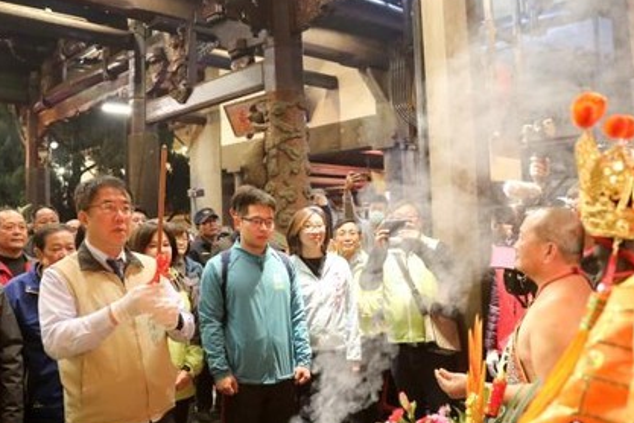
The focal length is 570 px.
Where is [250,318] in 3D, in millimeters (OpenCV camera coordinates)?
(-456, 725, 3810)

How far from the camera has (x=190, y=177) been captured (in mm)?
12503

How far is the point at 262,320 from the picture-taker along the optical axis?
3.83 m

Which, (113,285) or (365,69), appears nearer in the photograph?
(113,285)

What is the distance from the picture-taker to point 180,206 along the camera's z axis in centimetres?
1354

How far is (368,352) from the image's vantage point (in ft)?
16.8

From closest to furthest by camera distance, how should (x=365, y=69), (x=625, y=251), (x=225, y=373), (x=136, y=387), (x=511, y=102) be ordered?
(x=625, y=251) → (x=136, y=387) → (x=225, y=373) → (x=511, y=102) → (x=365, y=69)

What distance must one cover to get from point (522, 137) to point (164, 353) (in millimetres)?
5196

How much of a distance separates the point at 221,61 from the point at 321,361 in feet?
18.5

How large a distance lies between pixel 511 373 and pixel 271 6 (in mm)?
4413

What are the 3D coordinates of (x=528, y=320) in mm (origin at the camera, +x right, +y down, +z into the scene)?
(835, 432, 2311)

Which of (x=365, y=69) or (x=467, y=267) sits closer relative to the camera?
(x=467, y=267)

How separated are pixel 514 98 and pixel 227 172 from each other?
22.4 ft

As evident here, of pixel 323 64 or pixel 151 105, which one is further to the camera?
pixel 323 64

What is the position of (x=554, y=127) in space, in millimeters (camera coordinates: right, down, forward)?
(2706, -967, 6688)

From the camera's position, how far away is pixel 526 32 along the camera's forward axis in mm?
7862

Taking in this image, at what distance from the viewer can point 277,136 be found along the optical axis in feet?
18.4

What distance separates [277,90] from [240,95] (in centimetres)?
103

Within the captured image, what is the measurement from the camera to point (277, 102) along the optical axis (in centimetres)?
566

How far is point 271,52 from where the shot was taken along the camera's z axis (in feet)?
18.8

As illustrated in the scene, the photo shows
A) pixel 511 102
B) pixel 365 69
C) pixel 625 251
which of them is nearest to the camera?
pixel 625 251

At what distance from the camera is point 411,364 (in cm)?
486

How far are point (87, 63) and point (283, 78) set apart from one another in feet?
14.7
